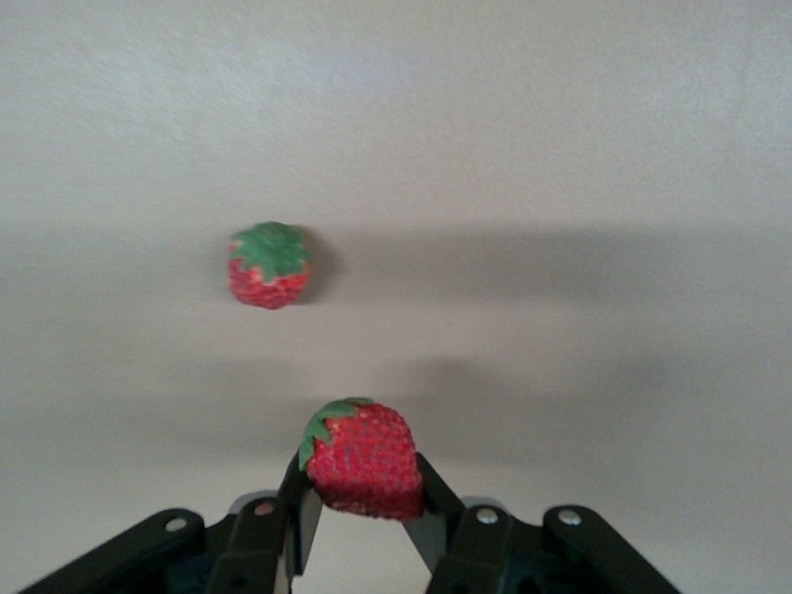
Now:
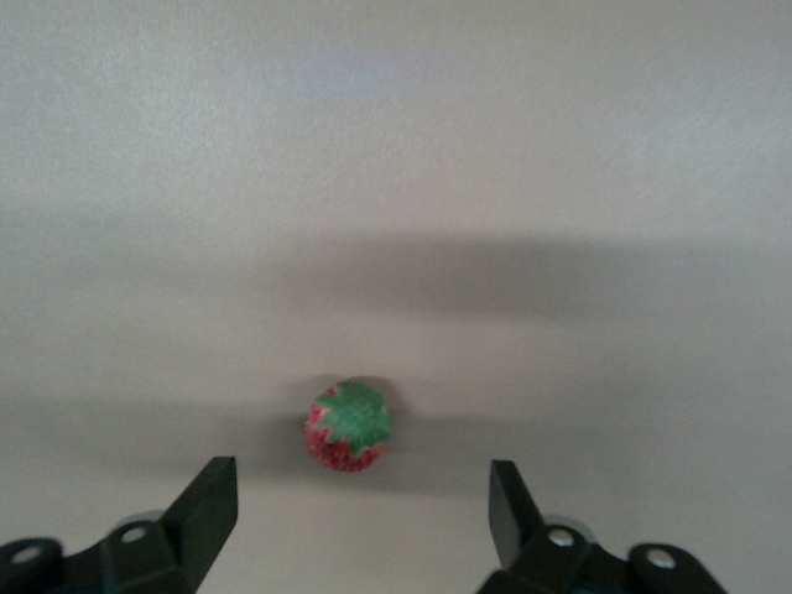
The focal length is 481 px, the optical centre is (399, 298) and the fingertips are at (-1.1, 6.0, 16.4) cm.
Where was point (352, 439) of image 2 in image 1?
[263, 266]
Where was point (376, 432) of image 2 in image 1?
[289, 262]
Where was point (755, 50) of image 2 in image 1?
out of view
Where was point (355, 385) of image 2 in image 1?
[270, 222]
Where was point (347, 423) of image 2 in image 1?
[257, 250]
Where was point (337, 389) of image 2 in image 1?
[253, 226]
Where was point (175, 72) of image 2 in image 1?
out of view
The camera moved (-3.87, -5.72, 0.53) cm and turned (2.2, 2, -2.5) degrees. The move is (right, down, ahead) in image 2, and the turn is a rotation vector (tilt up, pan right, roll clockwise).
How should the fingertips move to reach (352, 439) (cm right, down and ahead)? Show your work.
Match in image 1: (263, 266)
Lens distortion: small
Without the rotation = (263, 266) rotated by (-2.2, -2, 2.5) degrees = (246, 278)
Disparity in y = 278 - 439 = -161 px
Pixels from centre = 278 - 298 = -20 px
Depth = (focal length · move down - pixels from centre · move ahead) / disparity = (481 · (-5.72) - (-20) · 0.53) / (-161) = (-2751.32 - (-10.6)) / (-161) = -2740.72 / (-161) = 17.0 cm
Right of the camera = (x - centre x) · depth / focal length = (352 - 399) · 17.0 / 481 = -1.7 cm
Down from the camera = (y - centre y) · depth / focal length = (439 - 298) · 17.0 / 481 = 5.0 cm
Offset = (right, down, depth) - fingertips = (-1.7, 5.0, 17.0) - (-1.1, 6.0, 16.4) = (-0.6, -1.0, 0.6) cm
Between the fingers? maybe
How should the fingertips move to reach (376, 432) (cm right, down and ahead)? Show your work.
Match in image 1: (289, 262)
Lens distortion: small
Without the rotation = (289, 262) rotated by (-2.2, -2, 2.5) degrees = (273, 275)
Disparity in y = 275 - 432 = -157 px
Pixels from centre = 275 - 298 = -23 px
Depth = (focal length · move down - pixels from centre · move ahead) / disparity = (481 · (-5.72) - (-23) · 0.53) / (-157) = (-2751.32 - (-12.19)) / (-157) = -2739.13 / (-157) = 17.4 cm
Right of the camera = (x - centre x) · depth / focal length = (376 - 399) · 17.4 / 481 = -0.8 cm
Down from the camera = (y - centre y) · depth / focal length = (432 - 298) · 17.4 / 481 = 4.8 cm
Offset = (right, down, depth) - fingertips = (-0.8, 4.8, 17.4) - (-1.1, 6.0, 16.4) = (0.3, -1.2, 1.0) cm
Between the fingers? maybe
